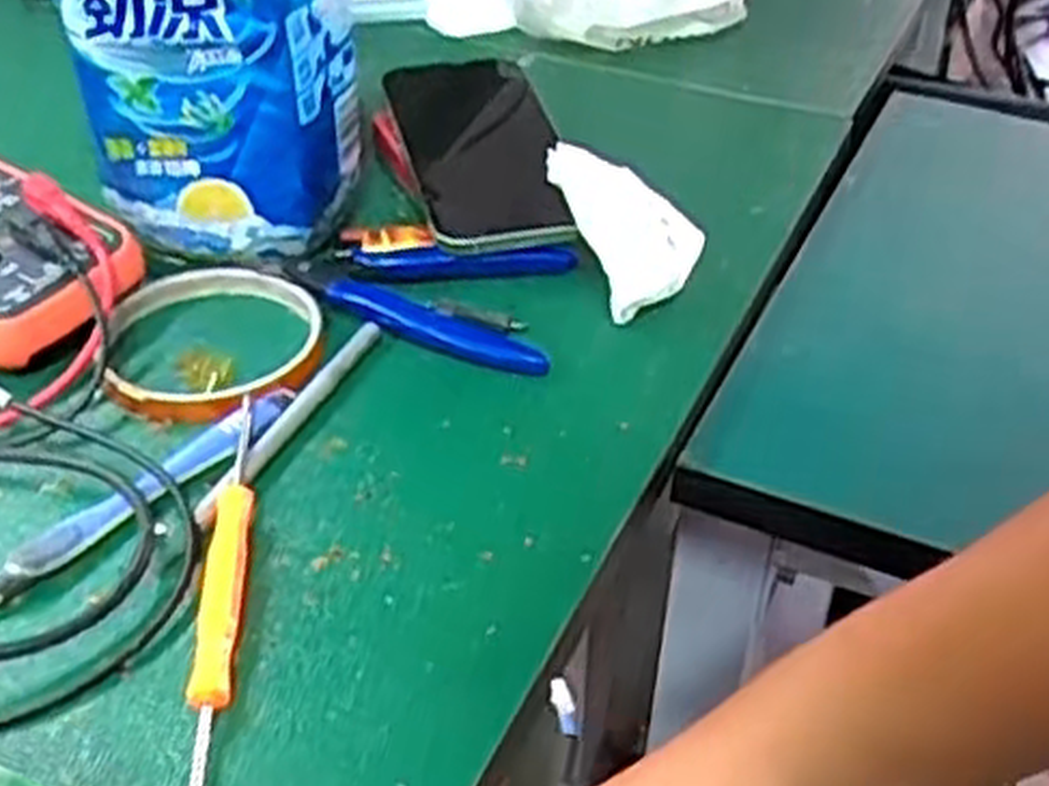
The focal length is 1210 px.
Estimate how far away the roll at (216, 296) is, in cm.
45.6
